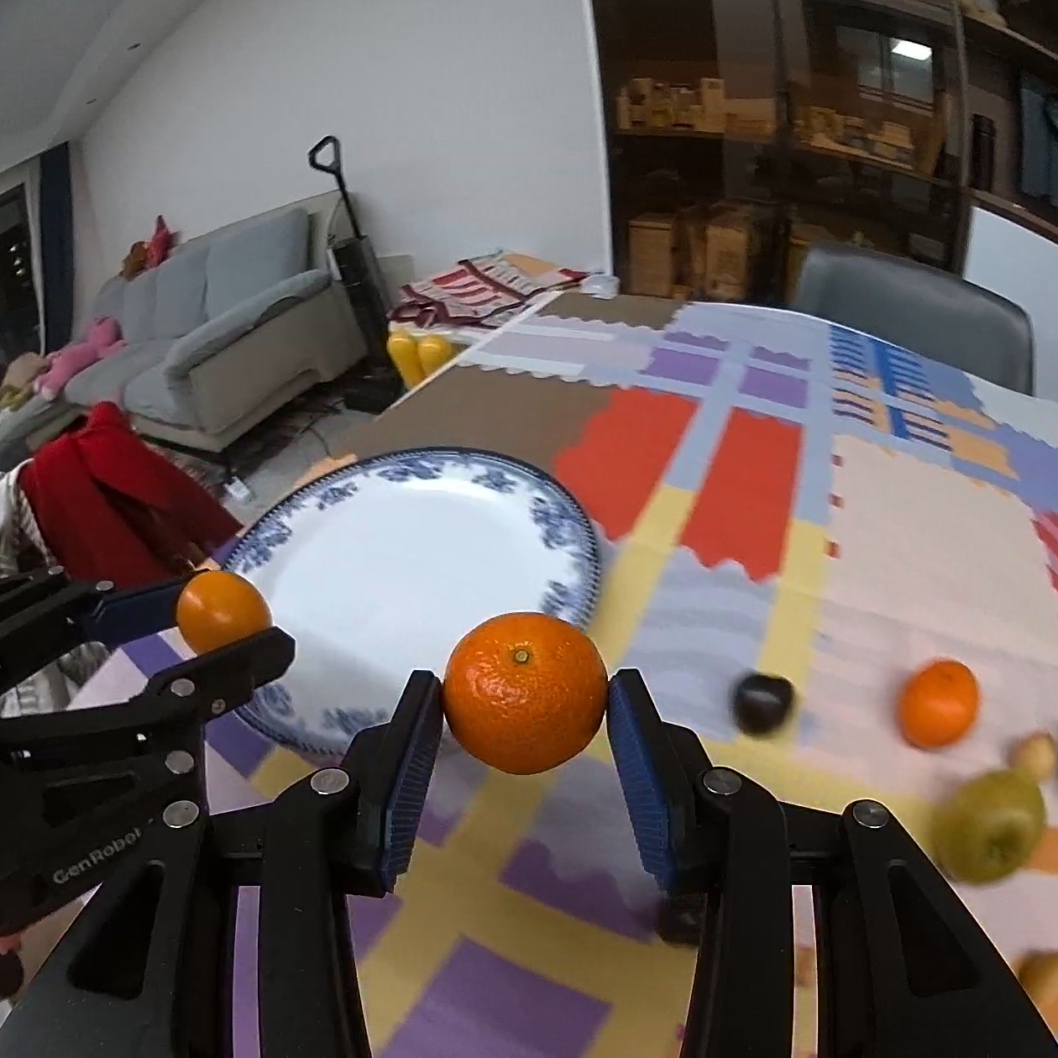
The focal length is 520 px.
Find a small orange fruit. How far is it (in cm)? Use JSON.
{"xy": [523, 688], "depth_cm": 10.5}
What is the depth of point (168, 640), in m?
0.254
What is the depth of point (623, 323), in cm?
52.7
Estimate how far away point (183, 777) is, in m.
0.085
